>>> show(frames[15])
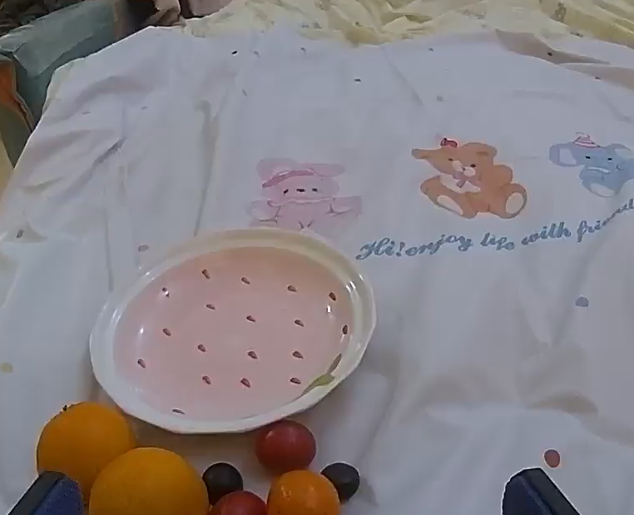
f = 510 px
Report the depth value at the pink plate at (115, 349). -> 0.338 metres
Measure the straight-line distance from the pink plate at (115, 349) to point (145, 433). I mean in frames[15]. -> 0.072 metres
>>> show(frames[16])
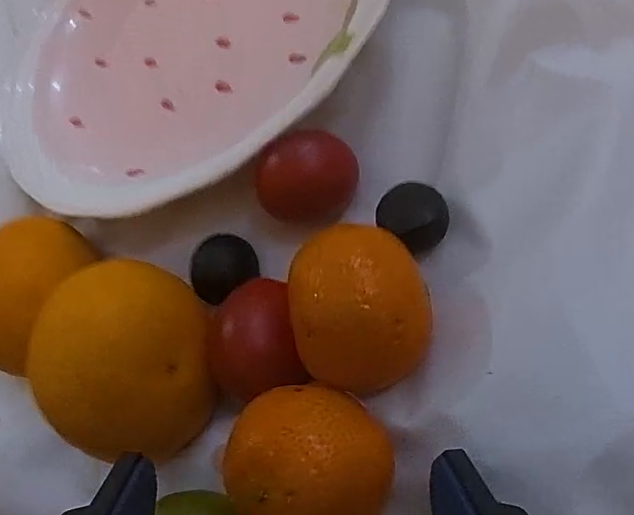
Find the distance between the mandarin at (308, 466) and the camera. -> 0.108 metres
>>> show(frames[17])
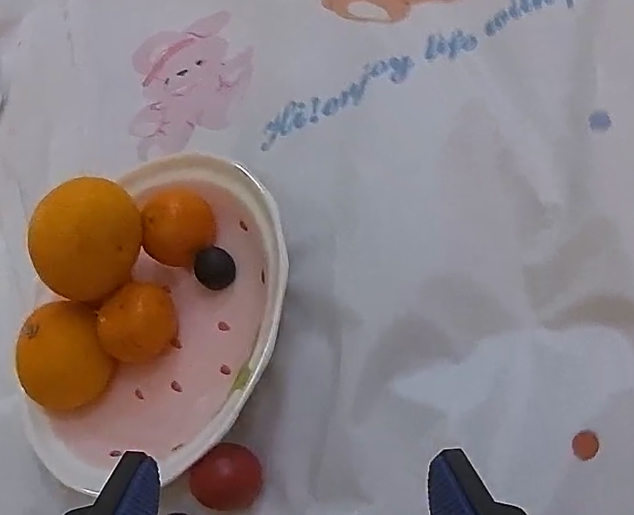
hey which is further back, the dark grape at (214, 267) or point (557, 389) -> the dark grape at (214, 267)
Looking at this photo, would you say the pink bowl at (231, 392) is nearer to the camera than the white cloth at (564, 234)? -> no
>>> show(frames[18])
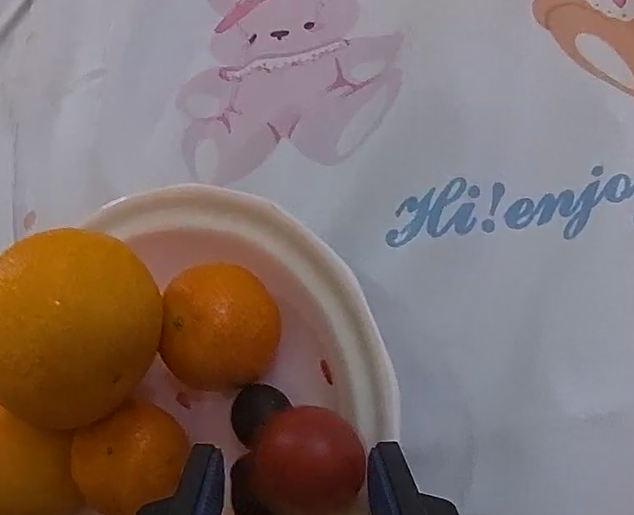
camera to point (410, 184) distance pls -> 0.175 metres
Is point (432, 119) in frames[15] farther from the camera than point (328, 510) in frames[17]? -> yes
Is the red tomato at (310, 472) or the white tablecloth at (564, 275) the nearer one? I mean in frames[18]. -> the red tomato
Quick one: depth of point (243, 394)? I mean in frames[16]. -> 0.145 metres
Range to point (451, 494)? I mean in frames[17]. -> 0.095 metres
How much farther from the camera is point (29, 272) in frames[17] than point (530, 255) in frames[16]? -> 0.208 metres
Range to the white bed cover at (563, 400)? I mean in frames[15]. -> 0.282 metres
